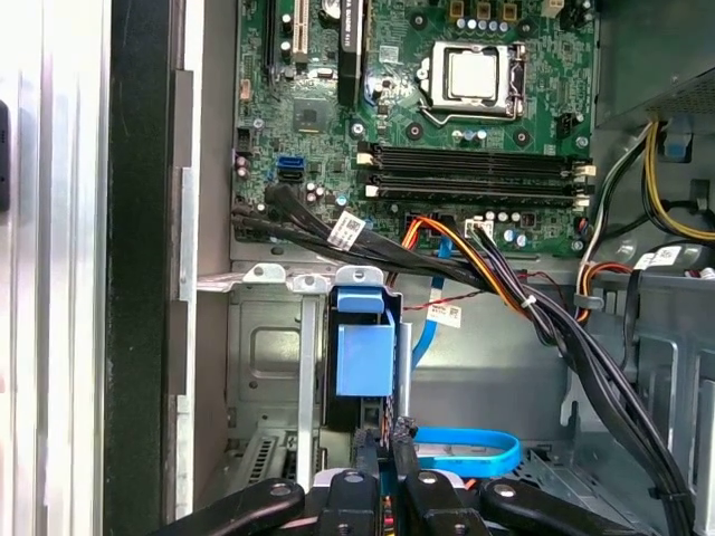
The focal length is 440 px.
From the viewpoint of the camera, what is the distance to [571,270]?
316 millimetres

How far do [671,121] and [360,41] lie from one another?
221mm

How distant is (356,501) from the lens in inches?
4.03

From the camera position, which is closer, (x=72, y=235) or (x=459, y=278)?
(x=459, y=278)

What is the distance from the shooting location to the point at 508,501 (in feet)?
0.34

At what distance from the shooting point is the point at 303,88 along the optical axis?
0.29m

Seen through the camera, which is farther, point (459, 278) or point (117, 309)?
point (459, 278)

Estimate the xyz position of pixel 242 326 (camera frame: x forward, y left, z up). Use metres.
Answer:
(0.310, 0.079, -0.037)

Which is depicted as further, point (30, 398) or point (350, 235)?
point (30, 398)

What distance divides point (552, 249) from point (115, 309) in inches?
10.79

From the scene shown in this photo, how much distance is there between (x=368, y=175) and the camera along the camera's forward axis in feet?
0.94

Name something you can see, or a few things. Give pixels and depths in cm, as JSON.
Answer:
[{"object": "green motherboard", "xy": [413, 111], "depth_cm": 29.8}]

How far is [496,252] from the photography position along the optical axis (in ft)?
0.85

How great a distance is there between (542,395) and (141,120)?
31.5 cm

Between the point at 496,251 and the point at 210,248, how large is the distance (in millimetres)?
163

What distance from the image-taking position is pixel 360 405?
16.5 cm

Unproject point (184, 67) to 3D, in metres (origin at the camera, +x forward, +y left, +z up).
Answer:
(0.144, 0.056, 0.068)

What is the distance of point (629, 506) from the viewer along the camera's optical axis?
0.844 ft
